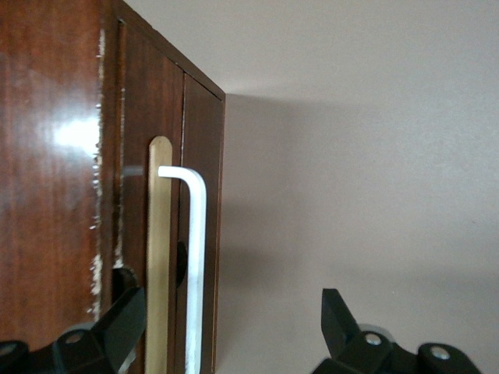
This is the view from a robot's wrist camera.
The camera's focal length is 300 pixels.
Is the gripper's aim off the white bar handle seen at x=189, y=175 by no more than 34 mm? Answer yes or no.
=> No.
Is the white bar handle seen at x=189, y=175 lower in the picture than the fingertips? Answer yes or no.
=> No.
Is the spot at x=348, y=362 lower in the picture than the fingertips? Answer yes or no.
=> Yes.
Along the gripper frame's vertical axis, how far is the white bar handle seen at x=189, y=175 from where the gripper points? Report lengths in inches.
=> up 2.7
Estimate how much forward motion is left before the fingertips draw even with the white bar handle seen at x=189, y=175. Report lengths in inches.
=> 1.8
